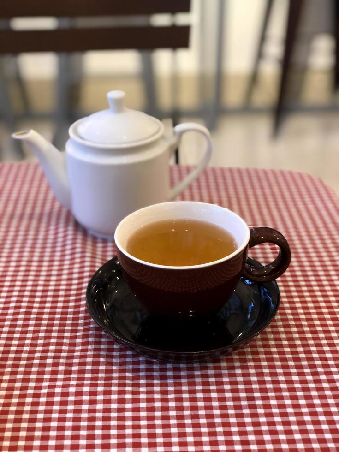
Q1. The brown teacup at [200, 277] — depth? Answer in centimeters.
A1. 54.5 centimeters

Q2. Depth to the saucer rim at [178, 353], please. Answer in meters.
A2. 0.542 meters

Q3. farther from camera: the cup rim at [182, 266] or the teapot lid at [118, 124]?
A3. the teapot lid

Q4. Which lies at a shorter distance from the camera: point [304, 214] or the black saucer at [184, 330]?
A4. the black saucer at [184, 330]

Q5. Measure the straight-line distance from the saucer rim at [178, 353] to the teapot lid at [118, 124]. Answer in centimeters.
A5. 25.4 centimeters

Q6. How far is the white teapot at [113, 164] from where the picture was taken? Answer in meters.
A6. 0.691 meters

